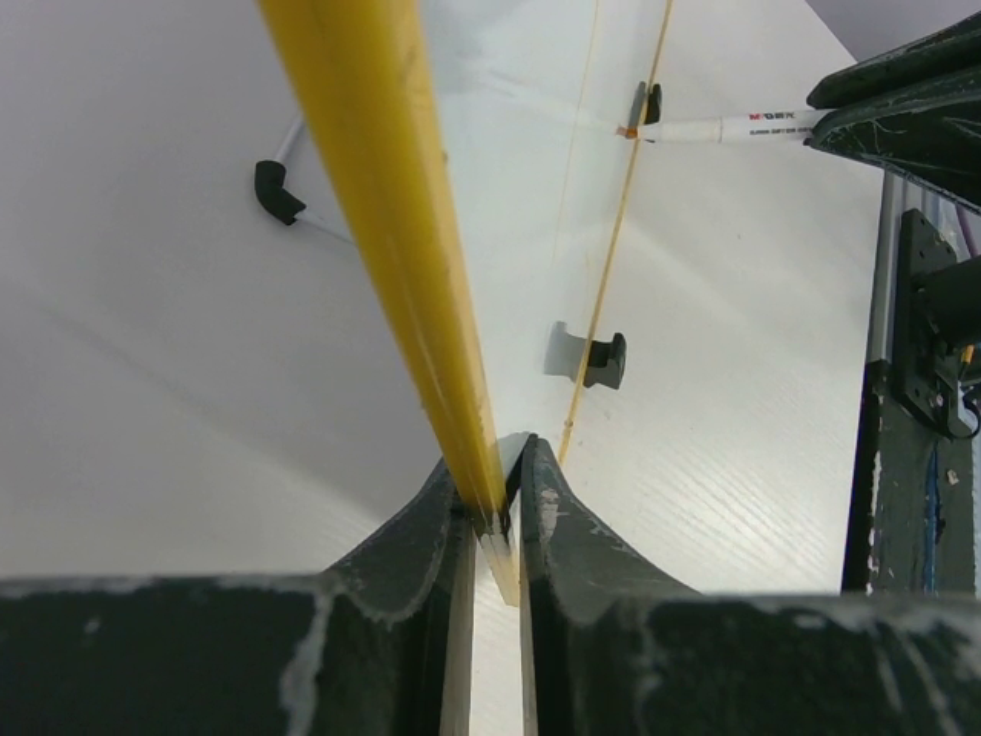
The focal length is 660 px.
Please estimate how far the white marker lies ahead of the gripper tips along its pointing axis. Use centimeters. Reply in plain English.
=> That'd be 13.4 centimeters.
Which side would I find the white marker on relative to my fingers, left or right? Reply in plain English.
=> Hmm, right.
